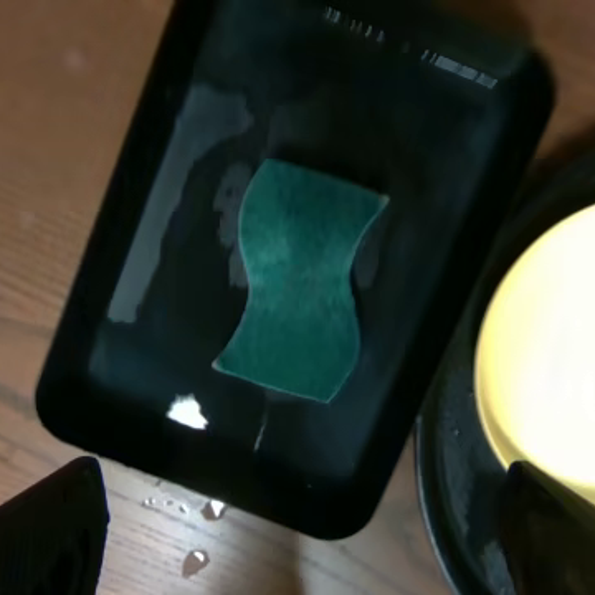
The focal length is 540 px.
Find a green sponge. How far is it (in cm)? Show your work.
Pixel: (308, 214)
Opposite edges: (280, 391), (319, 175)
Span in pixels = √((319 − 280)² + (391 − 175)²) = 219 px
True span ≈ 11.3 cm
Depth = focal length × true span / span in pixels = 540 × 11.3 / 219 = 27.9 cm
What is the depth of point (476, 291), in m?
0.295
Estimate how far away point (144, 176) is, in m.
0.292
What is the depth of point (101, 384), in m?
0.310
